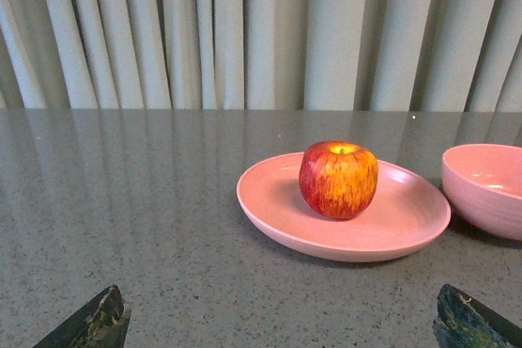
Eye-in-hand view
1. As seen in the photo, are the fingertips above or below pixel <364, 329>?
The fingertips appear above pixel <364, 329> in the photo.
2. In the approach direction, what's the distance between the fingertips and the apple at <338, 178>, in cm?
Something like 21.2 cm.
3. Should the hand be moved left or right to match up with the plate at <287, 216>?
The plate at <287, 216>? right.
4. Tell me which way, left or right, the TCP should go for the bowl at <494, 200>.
I'm going with right.
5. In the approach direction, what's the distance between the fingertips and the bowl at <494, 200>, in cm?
Roughly 18.4 cm.
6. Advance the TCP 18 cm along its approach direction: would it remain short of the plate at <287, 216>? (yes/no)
yes
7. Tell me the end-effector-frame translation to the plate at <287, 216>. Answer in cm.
It's 3.7 cm right, 11.4 cm down and 23.0 cm forward in the gripper's frame.
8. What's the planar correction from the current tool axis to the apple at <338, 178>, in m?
In the gripper frame, pointing the fingers straight at the apple at <338, 178> calls for a shift of 0.075 m right and 0.065 m down.
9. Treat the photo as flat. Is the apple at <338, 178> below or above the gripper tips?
The apple at <338, 178> appears above the gripper tips in the photo.
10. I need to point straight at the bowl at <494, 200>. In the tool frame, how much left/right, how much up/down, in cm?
Aligning the claw with the bowl at <494, 200> in the gripper's own frame takes 19.5 cm right and 7.2 cm down.
